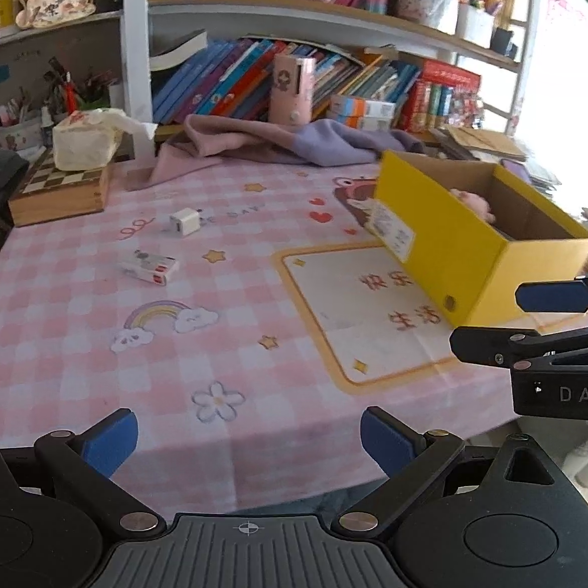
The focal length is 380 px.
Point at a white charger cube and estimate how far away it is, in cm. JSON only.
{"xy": [184, 222], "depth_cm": 44.5}
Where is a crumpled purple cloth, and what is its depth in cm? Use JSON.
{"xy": [289, 144], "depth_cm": 62.0}
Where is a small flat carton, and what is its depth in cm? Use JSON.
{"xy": [150, 267], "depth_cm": 38.9}
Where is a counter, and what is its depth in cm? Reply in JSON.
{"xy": [249, 377], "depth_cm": 31.2}
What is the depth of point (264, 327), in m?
0.353
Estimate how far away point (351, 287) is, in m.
0.404
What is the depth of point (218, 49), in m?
0.621
